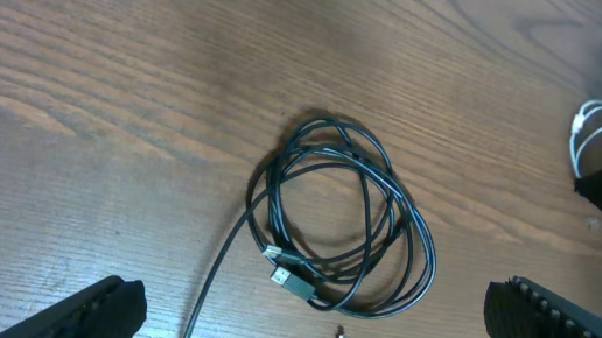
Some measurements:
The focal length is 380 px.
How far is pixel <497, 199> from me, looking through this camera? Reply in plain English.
In camera coordinates, pixel <497, 199> has a depth of 0.405 meters.

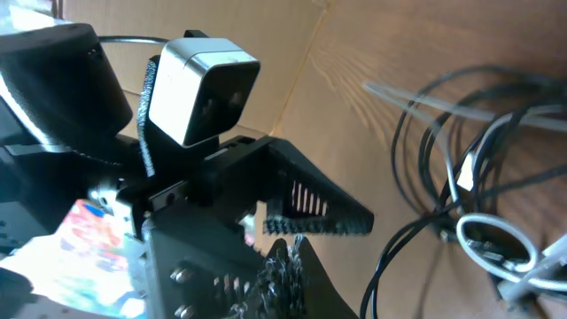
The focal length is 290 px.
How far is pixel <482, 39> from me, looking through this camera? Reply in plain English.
In camera coordinates, pixel <482, 39> has a depth of 0.251 meters.

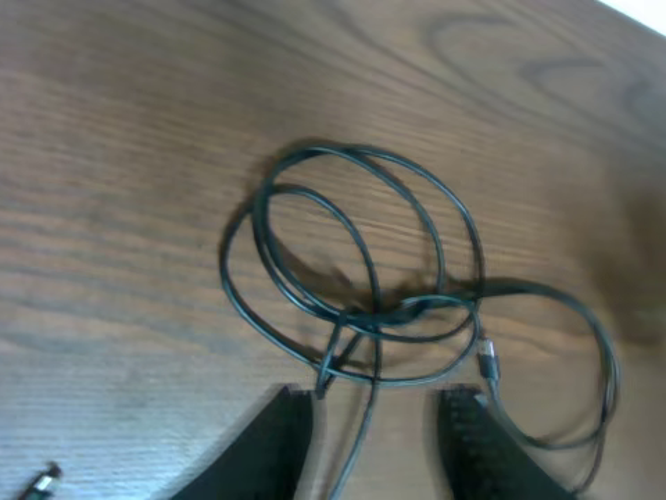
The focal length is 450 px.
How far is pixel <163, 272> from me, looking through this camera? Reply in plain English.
In camera coordinates, pixel <163, 272> has a depth of 0.263 meters.

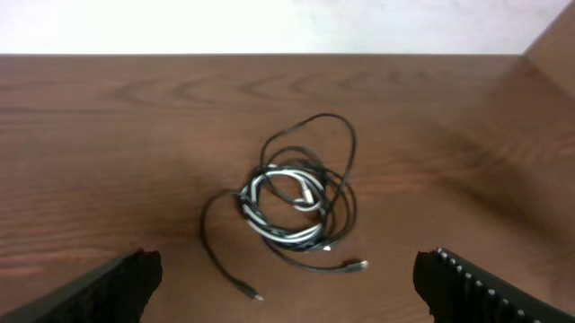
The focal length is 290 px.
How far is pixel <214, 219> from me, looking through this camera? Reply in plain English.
In camera coordinates, pixel <214, 219> has a depth of 0.356 meters.

